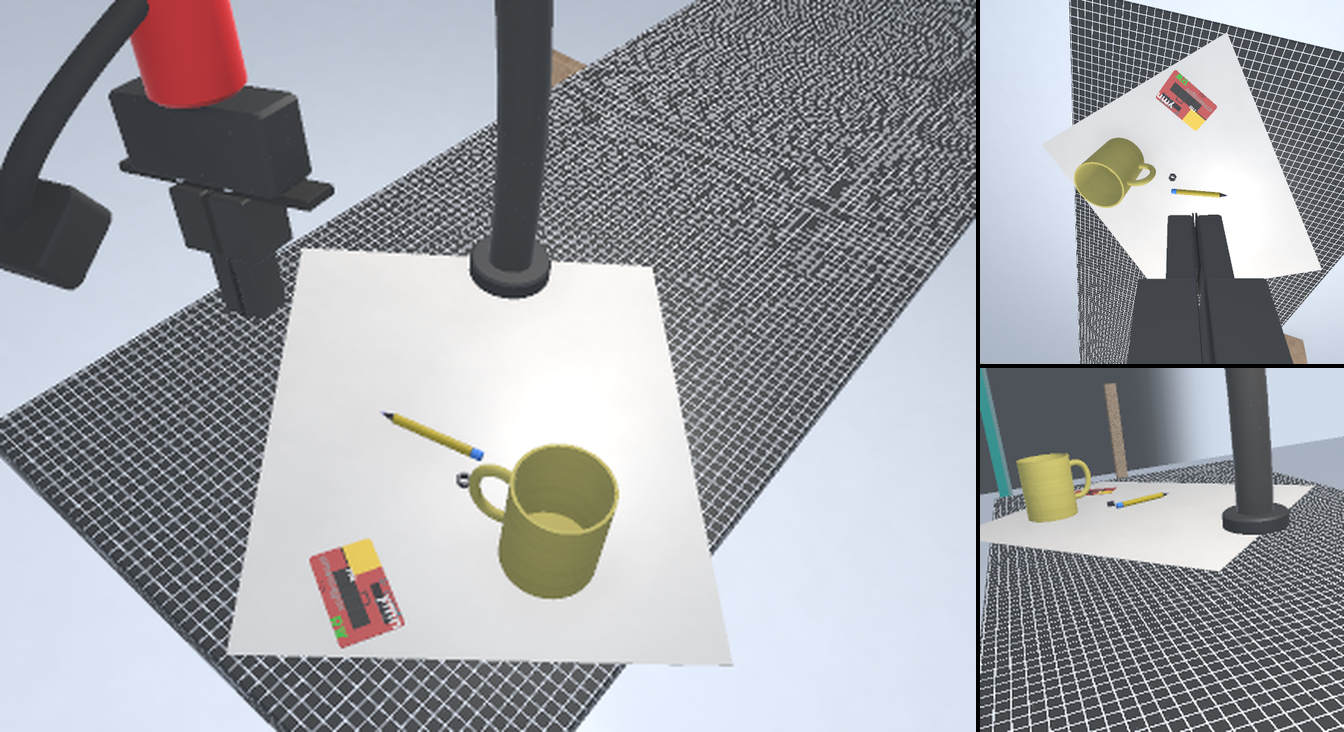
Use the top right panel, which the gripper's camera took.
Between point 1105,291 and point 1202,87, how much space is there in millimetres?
624

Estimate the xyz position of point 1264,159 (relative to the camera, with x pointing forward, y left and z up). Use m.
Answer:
(0.417, -0.171, 0.037)

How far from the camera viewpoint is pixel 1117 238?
61.1 centimetres

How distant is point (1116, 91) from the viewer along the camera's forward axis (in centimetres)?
42.4

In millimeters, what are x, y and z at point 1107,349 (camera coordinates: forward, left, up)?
(938, 198, -607)

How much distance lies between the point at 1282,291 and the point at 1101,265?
1.472 ft

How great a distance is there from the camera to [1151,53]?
0.38m

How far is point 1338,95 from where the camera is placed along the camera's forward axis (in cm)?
34.2

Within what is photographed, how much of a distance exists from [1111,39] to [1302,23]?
82.8 centimetres

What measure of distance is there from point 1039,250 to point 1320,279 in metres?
1.98

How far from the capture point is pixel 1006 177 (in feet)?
5.50

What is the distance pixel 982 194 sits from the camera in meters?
1.83

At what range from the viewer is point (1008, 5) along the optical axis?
1117 millimetres

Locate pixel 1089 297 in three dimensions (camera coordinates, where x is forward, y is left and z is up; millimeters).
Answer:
(782, 218, -349)

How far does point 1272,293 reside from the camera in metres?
0.57

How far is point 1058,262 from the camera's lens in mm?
2029
